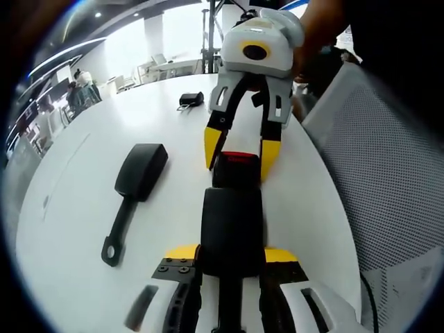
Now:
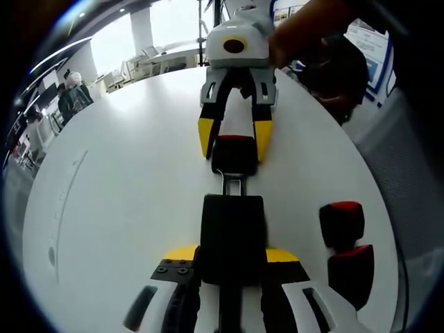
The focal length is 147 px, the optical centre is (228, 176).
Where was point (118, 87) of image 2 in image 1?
[128, 89]
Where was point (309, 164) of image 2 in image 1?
[232, 133]
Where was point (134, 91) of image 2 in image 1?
[133, 93]
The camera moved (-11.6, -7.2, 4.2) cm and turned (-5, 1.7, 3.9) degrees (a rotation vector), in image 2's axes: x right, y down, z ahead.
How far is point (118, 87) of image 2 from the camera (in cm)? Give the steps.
Match in image 1: (128, 89)
Lens distortion: too large to triangulate
Estimated depth ≈ 230.6 cm
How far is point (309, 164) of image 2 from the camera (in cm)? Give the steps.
Match in image 1: (232, 133)
Lens distortion: too large to triangulate
Estimated depth ≈ 17.7 cm
